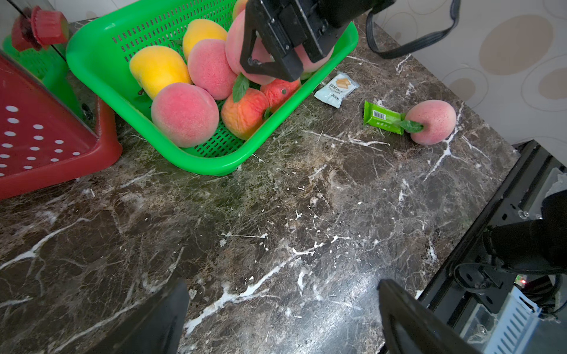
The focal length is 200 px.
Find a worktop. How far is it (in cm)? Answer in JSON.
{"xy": [276, 214], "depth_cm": 29.6}
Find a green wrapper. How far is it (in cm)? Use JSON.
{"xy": [384, 117], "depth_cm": 38.5}
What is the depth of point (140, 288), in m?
0.23
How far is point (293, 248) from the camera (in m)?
0.28
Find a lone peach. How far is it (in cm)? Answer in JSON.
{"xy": [431, 120], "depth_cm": 34.2}
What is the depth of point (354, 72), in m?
0.45
